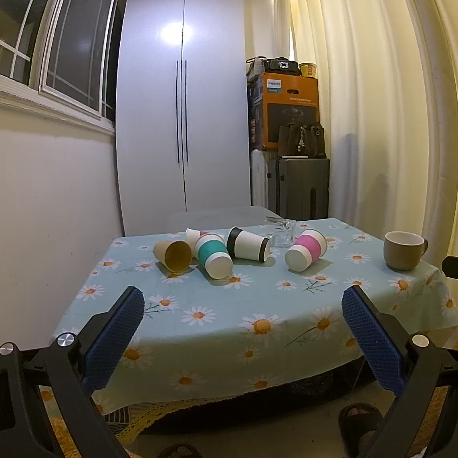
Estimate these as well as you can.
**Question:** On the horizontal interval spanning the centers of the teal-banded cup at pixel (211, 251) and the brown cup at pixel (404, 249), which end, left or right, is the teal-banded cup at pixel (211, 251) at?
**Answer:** left

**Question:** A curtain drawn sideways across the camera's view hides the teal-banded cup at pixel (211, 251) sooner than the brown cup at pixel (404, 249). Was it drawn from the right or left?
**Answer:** left

